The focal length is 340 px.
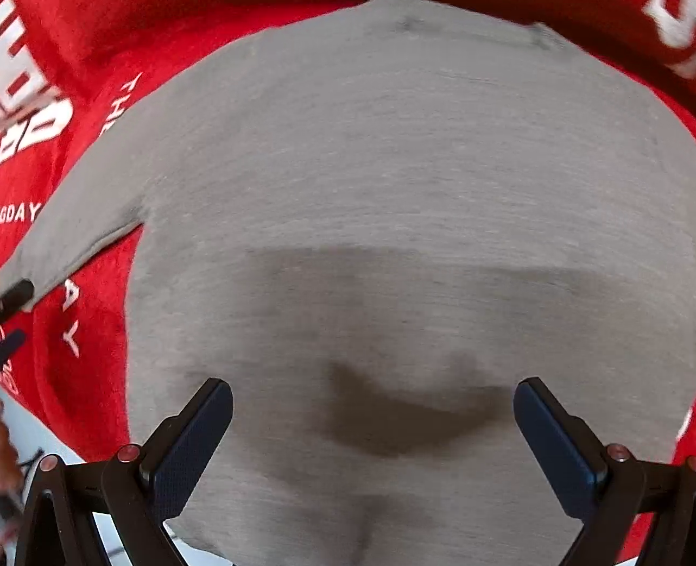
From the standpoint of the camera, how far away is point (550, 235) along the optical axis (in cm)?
15.5

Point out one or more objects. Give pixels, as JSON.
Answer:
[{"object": "red plush blanket", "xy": [82, 25]}, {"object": "large white Chinese character", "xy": [9, 82]}]

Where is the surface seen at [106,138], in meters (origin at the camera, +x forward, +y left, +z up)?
(0.236, 0.232, 0.135)

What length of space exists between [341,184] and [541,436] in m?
0.150

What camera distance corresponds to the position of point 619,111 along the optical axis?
15.8 centimetres

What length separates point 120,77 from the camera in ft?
0.859

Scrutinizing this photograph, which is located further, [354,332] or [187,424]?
[354,332]

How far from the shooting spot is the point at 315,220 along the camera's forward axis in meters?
0.175

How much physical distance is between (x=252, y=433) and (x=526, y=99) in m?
0.258

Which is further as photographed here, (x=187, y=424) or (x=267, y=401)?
(x=267, y=401)

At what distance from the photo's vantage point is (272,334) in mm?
172

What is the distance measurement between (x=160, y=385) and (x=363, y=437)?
129 mm

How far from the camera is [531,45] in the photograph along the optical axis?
0.563ft

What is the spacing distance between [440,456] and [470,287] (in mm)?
88

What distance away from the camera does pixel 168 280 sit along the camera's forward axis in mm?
188

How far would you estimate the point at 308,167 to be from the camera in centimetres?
18.0

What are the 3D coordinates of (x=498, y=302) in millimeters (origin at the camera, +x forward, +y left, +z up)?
(156, -75, -10)
